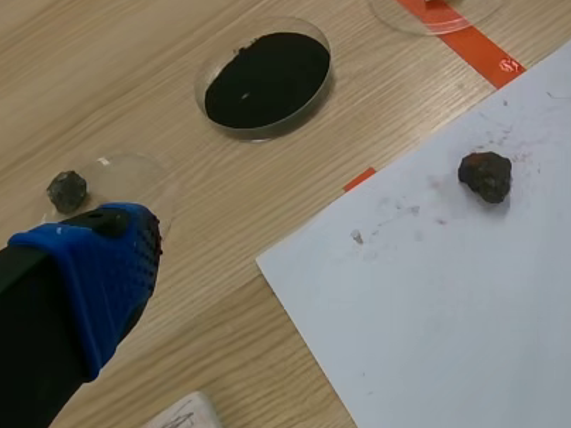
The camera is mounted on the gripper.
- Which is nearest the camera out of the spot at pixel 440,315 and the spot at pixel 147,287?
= spot at pixel 147,287
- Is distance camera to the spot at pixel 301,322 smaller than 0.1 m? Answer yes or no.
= no
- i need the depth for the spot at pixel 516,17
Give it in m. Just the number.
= 0.320
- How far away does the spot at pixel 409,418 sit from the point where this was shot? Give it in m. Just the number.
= 0.237
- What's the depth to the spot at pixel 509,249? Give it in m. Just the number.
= 0.257
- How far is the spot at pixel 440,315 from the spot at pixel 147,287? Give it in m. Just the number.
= 0.178
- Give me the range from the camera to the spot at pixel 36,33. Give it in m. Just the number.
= 0.458
